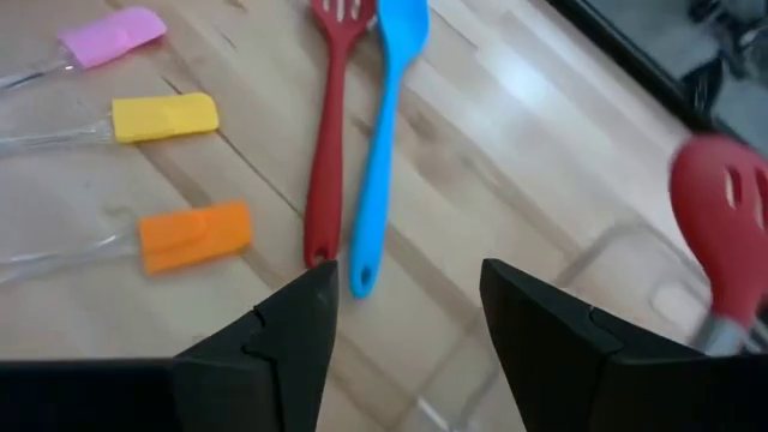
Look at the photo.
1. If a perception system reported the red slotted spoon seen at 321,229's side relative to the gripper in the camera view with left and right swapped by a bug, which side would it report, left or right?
right
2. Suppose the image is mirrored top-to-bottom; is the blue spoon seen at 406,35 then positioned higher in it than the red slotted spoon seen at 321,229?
no
